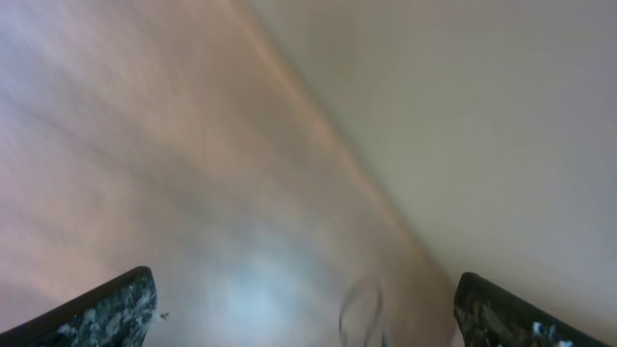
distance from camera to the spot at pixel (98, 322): 0.070 meters
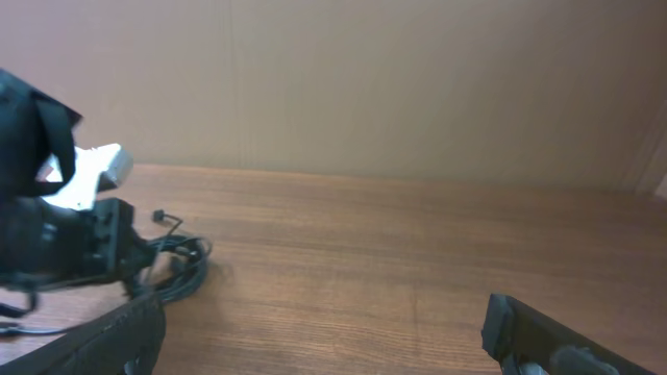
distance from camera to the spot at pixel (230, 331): 0.309 meters
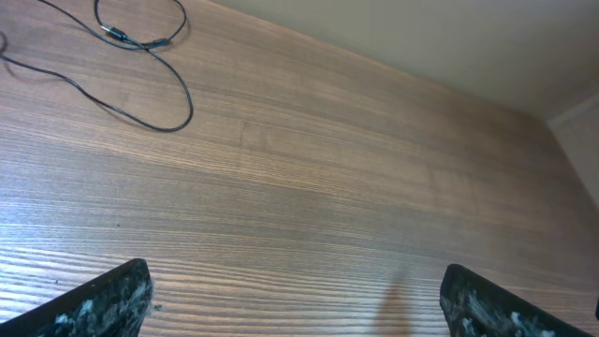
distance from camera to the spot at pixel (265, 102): 0.509 meters
